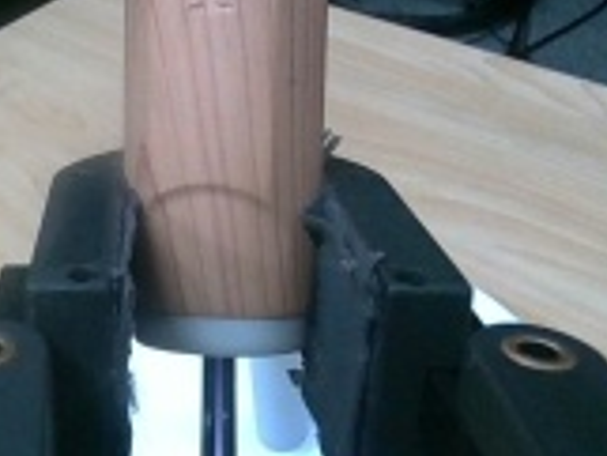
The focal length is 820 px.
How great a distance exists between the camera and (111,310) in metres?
0.073

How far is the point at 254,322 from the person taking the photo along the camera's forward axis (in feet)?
0.315

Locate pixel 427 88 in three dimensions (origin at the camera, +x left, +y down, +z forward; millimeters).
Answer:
(-68, -81, 492)

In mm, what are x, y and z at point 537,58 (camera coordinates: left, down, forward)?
(-405, -306, 1568)

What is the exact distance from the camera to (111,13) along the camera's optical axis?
60.0 cm

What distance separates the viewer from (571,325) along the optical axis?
362 millimetres

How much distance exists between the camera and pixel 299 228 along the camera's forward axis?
9.7 centimetres

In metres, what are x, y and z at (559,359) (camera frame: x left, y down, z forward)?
(-0.021, 0.011, 0.076)

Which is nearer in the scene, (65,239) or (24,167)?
(65,239)

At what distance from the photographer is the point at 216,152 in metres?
0.093

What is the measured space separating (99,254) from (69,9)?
1.924ft

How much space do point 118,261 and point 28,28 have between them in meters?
0.573

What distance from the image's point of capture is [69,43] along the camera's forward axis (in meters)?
0.573

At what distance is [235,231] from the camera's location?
9.4 centimetres

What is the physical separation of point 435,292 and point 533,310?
30.2 centimetres

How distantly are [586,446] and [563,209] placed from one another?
0.362 metres

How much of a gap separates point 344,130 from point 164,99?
382 millimetres

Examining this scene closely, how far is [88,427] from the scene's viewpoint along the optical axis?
76 mm
